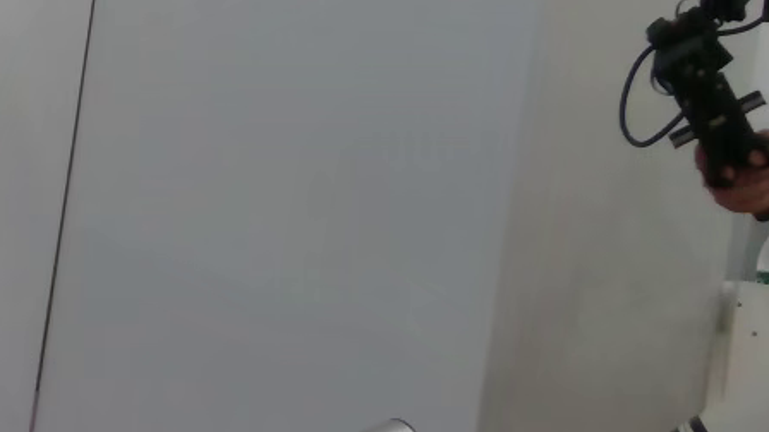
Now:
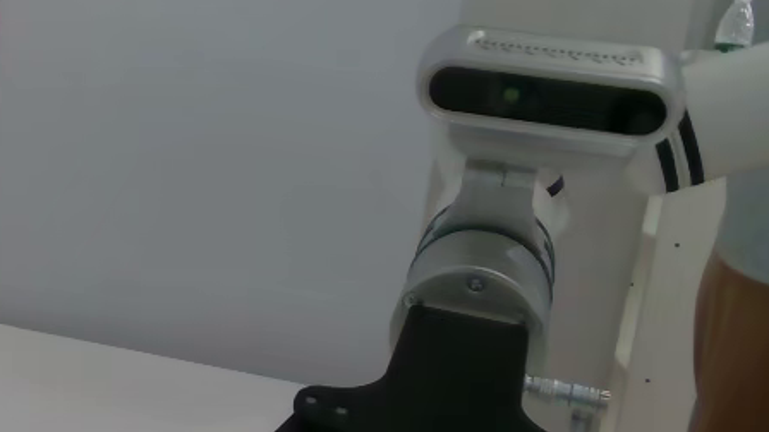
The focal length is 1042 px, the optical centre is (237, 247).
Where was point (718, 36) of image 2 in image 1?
[759, 265]
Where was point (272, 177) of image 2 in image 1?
[319, 421]
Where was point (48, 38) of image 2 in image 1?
[105, 285]
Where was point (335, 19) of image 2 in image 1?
[380, 269]
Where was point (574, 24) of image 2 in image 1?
[613, 254]
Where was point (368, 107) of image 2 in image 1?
[413, 353]
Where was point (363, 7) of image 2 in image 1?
[406, 259]
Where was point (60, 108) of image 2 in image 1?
[114, 351]
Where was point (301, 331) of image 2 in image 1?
out of view
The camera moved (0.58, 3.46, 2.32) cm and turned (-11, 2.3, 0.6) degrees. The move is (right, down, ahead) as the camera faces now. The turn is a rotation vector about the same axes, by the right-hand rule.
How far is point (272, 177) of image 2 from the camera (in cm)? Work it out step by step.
Same point in image 1: (319, 421)
Lens distortion: small
With the camera's turn undone = (319, 421) rotated by (11, -2.3, -0.6) degrees = (277, 219)
Parallax in y = 219 - 177 = 42 px
Pixels from centre = 219 - 247 = -28 px
Depth = (focal length · move down - pixels from centre · move ahead) / parallax = (1042 · 3.46 - (-28) · 2.32) / 42 = (3605.32 - (-64.96)) / 42 = 3670.28 / 42 = 87.4 cm
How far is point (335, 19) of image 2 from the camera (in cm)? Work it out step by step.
Same point in image 1: (380, 269)
Lens distortion: small
With the camera's turn undone = (380, 269) rotated by (11, -2.3, -0.6) degrees = (338, 66)
Parallax in y = 66 - 19 = 47 px
Pixels from centre = 66 - 247 = -181 px
Depth = (focal length · move down - pixels from centre · move ahead) / parallax = (1042 · 3.46 - (-181) · 2.32) / 47 = (3605.32 - (-419.92)) / 47 = 4025.24 / 47 = 85.6 cm
